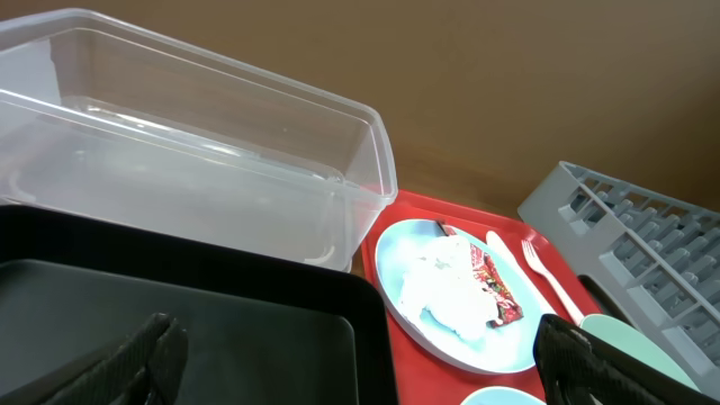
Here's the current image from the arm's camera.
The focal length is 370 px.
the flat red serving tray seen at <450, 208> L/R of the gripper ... right
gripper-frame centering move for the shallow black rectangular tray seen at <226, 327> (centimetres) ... 9.5 left / 12.1 down
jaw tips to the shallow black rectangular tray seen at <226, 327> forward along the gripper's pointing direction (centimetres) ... 12.2
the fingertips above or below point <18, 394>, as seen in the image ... above
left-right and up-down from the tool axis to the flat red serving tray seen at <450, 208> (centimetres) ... 12.0 right / 15.2 down
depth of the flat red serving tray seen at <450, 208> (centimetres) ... 49.7
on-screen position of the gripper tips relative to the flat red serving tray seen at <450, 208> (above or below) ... below
